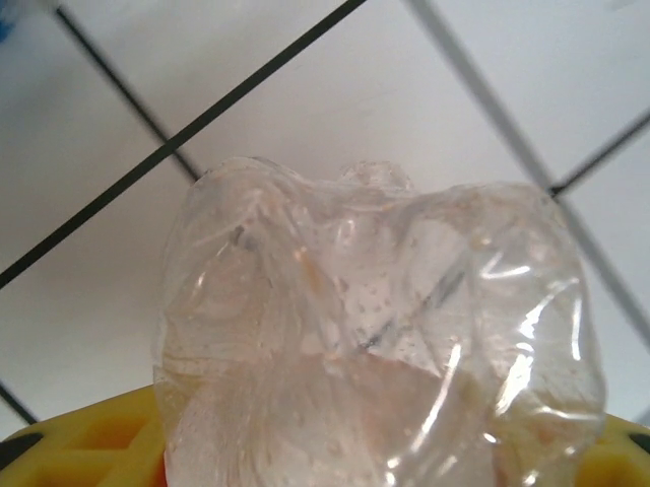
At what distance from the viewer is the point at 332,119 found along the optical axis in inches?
5.57

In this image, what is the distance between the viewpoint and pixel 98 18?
0.131 metres

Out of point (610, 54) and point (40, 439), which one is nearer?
point (40, 439)

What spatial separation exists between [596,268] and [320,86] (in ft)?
0.418

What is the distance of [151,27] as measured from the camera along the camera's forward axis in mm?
133

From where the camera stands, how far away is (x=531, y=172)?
5.92 inches

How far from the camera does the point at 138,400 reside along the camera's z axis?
7.5 centimetres

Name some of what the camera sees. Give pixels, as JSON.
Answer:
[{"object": "crumpled clear bottle", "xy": [376, 335]}]

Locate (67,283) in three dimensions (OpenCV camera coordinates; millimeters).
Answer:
(-89, 13, 138)

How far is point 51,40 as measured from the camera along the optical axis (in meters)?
0.130

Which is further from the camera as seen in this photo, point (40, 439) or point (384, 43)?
point (384, 43)

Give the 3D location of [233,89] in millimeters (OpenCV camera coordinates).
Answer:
(-31, -54, 137)

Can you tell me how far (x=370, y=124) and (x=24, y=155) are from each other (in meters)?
0.118

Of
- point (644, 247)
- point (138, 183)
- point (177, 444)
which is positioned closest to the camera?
point (177, 444)

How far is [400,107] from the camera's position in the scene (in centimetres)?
14.3

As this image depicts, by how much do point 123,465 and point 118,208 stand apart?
10.1 cm

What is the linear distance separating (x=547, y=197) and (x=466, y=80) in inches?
2.11

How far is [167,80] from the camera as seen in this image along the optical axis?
135 millimetres
